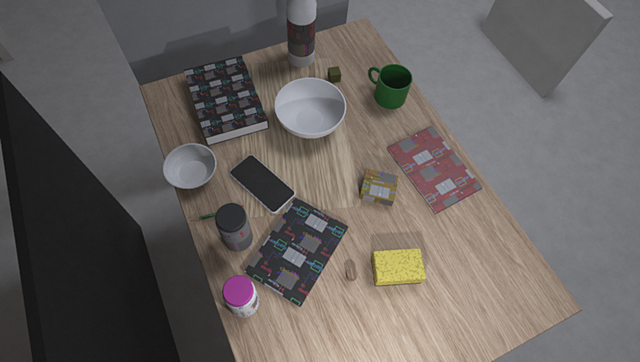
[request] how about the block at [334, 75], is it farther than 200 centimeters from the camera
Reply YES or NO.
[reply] NO
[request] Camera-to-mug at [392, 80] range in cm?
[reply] Around 115.1 centimeters
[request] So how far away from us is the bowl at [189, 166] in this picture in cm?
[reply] Around 101.4 centimeters
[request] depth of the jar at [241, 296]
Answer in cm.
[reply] Around 76.5 centimeters
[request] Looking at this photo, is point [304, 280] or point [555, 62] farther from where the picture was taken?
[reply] Point [555, 62]
